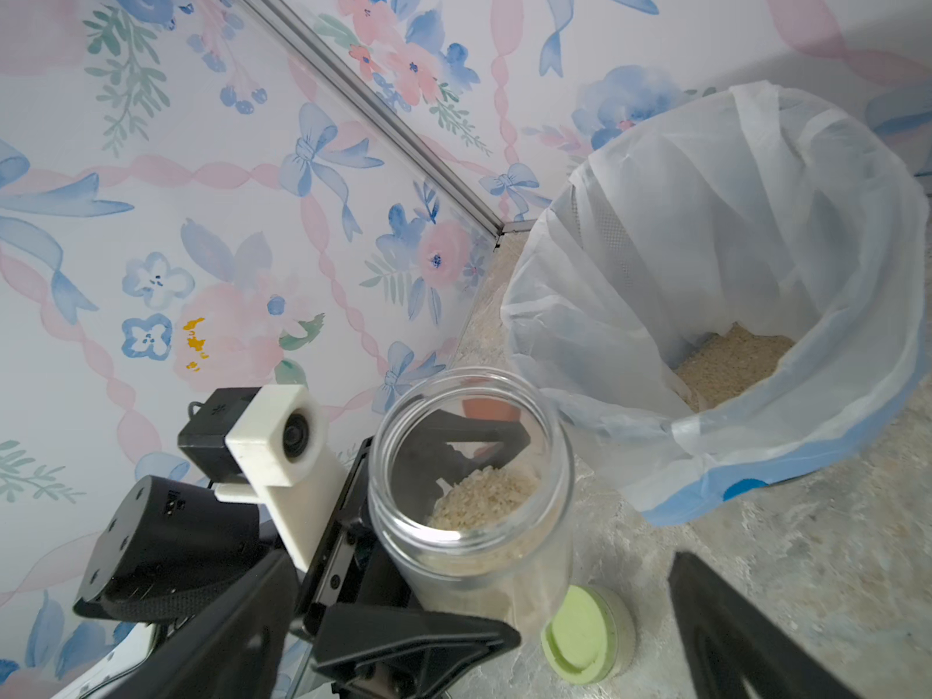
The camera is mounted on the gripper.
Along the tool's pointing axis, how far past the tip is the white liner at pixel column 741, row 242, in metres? 0.268 metres
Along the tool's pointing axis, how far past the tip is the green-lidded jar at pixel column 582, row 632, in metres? 0.172 metres
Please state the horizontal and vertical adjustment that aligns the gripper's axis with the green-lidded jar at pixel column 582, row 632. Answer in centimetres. 9.3 centimetres right and 32.5 centimetres down
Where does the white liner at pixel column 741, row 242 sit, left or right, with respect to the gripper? right
